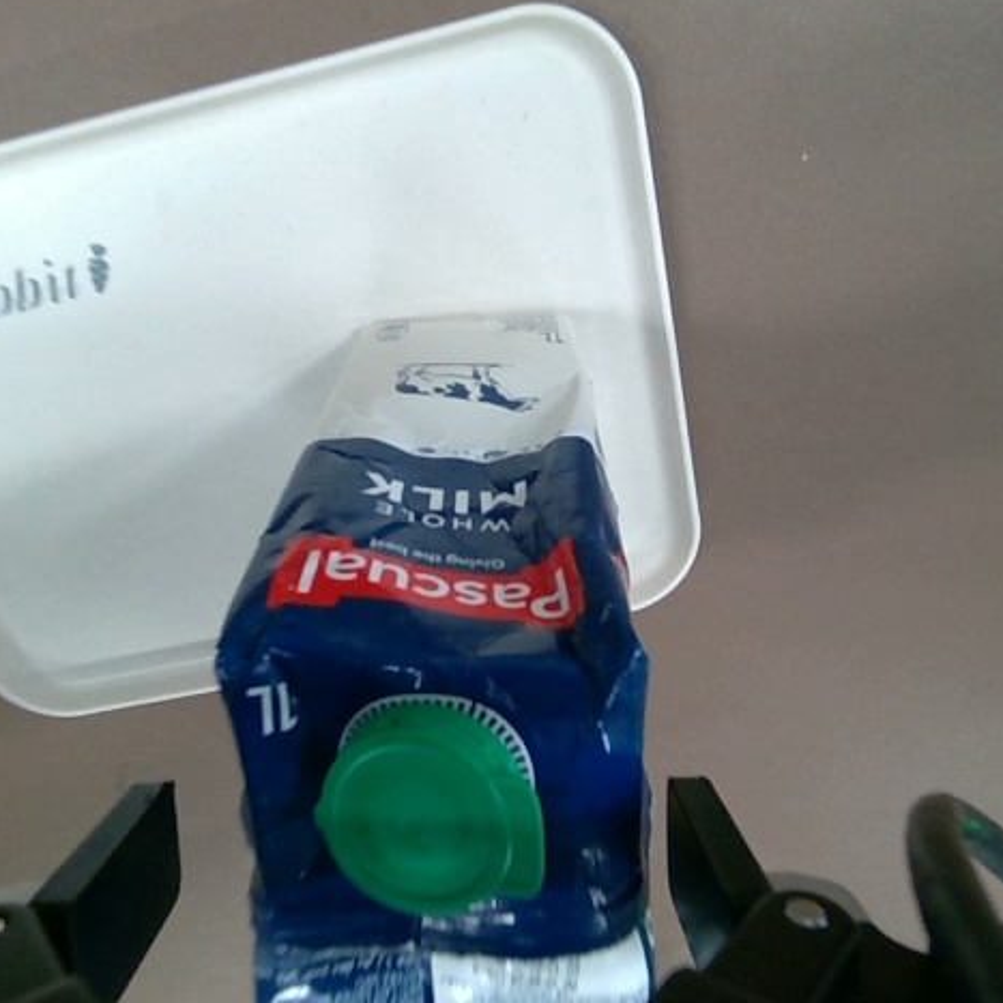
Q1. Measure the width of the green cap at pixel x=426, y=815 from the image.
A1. 33mm

